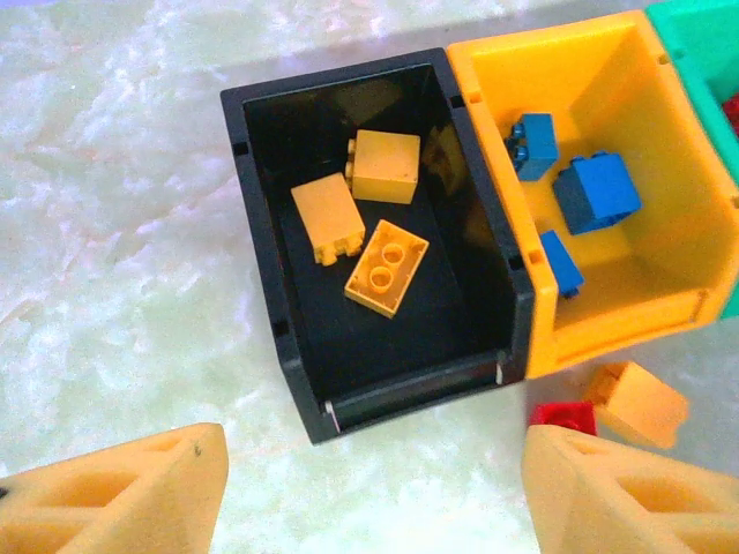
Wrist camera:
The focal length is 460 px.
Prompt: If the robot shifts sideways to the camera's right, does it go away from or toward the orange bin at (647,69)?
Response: toward

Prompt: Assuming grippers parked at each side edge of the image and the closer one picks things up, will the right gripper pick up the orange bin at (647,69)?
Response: yes

